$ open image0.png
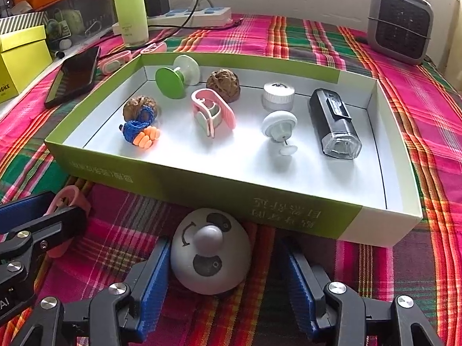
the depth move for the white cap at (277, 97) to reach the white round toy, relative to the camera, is closer
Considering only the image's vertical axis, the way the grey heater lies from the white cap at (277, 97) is up.
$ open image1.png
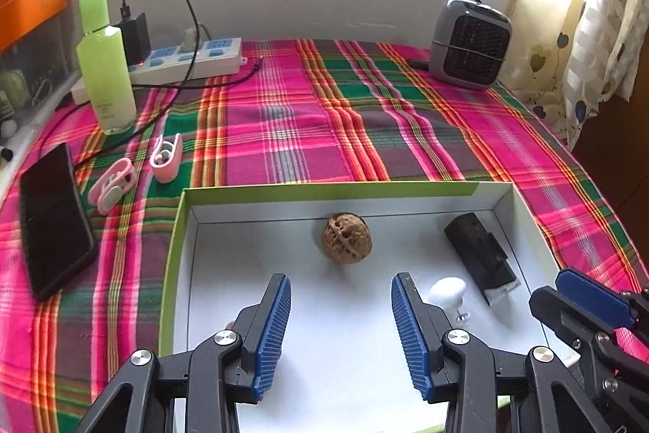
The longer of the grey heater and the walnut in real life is the grey heater.
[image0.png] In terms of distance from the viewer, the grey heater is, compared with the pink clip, farther.
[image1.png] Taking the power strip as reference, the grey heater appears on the right side in the photo.
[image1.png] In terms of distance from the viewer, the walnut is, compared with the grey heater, closer.
